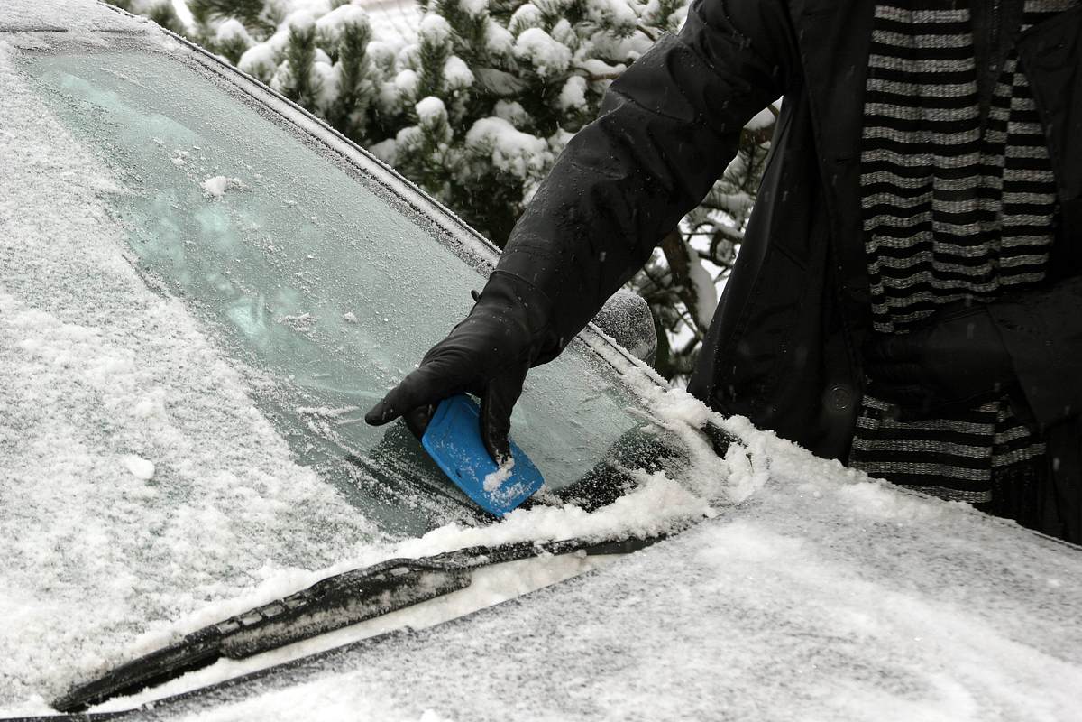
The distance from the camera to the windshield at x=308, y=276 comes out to 1.76 m.
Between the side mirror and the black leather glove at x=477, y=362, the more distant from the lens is the side mirror.
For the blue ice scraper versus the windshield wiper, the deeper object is the blue ice scraper.
